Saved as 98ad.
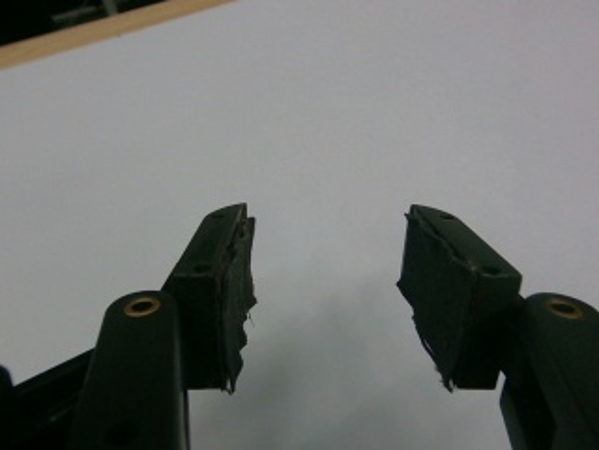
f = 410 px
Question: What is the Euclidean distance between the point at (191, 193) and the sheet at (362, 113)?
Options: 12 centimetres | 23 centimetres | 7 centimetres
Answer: 12 centimetres

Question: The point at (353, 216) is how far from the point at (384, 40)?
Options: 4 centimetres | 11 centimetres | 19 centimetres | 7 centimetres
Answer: 19 centimetres

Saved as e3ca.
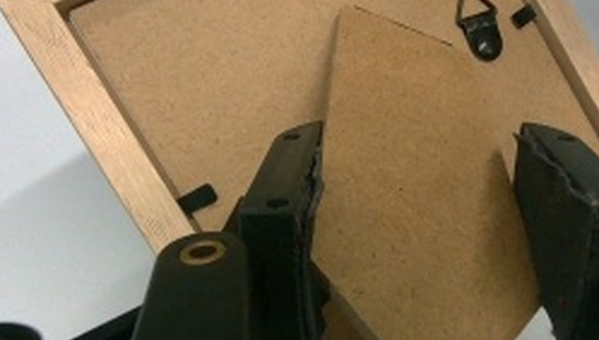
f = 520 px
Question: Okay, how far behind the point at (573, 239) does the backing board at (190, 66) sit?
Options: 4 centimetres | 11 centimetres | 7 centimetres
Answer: 4 centimetres

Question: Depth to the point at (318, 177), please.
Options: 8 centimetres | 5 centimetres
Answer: 8 centimetres

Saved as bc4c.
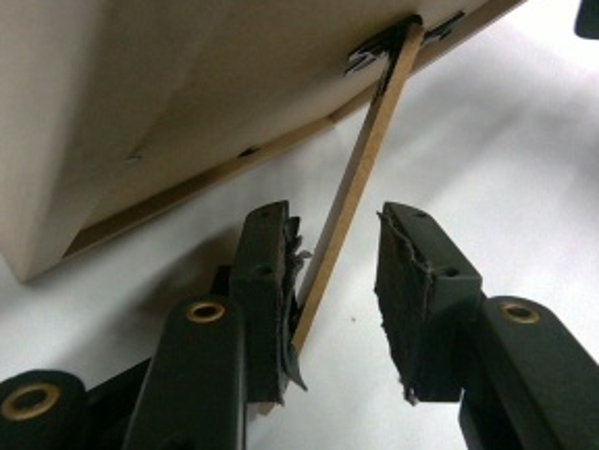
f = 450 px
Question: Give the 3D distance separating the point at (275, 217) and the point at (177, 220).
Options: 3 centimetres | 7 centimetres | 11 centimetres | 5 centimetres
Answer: 5 centimetres

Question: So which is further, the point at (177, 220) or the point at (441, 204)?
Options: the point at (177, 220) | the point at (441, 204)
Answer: the point at (441, 204)

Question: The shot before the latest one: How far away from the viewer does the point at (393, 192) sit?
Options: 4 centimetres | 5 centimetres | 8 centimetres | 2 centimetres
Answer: 8 centimetres

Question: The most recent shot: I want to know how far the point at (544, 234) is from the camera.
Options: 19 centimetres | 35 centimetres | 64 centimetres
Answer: 19 centimetres

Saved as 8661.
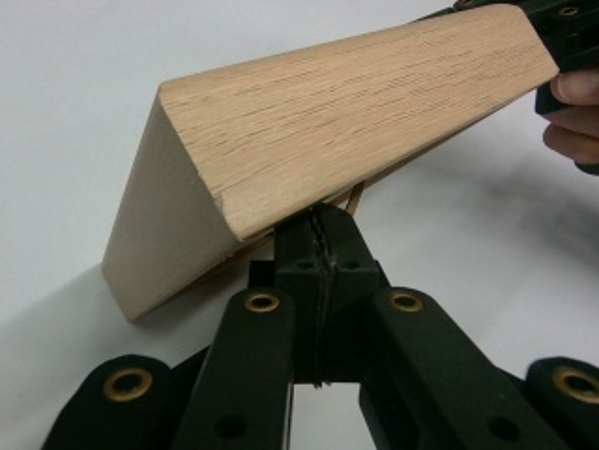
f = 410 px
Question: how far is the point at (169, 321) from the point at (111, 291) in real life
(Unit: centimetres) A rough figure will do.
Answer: 3 centimetres

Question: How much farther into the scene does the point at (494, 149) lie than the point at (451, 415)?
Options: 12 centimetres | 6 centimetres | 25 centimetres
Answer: 25 centimetres

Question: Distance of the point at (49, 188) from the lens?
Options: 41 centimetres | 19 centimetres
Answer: 19 centimetres

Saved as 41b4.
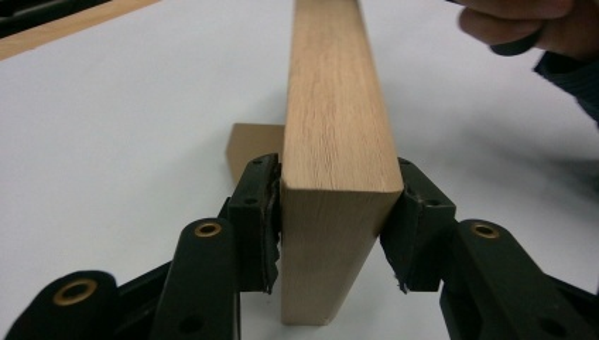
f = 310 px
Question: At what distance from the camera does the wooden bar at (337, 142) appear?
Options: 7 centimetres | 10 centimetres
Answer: 7 centimetres

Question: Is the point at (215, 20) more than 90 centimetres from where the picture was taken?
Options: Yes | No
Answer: No

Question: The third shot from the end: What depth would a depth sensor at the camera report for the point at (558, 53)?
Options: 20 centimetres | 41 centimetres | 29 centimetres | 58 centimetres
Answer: 29 centimetres

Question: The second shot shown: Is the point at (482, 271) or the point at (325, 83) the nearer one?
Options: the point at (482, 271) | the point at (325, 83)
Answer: the point at (482, 271)

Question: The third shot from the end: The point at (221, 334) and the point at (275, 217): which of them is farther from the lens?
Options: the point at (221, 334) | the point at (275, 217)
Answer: the point at (275, 217)

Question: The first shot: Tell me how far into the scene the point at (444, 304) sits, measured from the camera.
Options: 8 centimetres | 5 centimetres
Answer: 8 centimetres

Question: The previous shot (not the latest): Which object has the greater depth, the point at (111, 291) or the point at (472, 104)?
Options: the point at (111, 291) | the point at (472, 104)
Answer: the point at (111, 291)

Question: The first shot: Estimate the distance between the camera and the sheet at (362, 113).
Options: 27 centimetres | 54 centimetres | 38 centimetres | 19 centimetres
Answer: 27 centimetres

